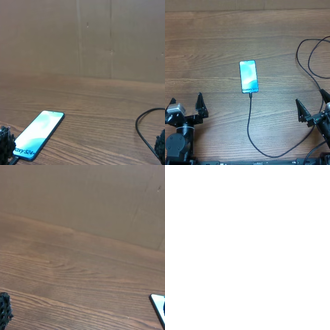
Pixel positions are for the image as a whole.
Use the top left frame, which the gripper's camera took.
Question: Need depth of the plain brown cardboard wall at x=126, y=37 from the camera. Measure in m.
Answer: 0.561 m, roughly.

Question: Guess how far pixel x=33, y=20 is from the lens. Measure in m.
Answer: That's 0.710 m.

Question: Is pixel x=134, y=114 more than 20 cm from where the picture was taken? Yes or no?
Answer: Yes.

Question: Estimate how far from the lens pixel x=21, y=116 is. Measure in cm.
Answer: The camera is 45.4 cm from pixel x=21, y=116.

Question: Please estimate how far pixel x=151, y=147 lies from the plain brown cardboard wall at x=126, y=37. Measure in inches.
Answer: They're about 15.9 in apart.

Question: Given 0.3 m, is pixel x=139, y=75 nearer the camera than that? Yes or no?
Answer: No.

